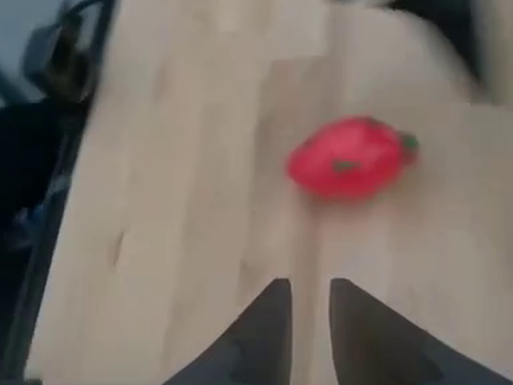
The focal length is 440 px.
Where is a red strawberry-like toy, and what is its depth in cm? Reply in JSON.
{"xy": [353, 155], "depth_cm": 25.2}
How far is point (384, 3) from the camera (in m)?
0.227
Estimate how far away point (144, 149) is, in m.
0.335
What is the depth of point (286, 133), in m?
0.308
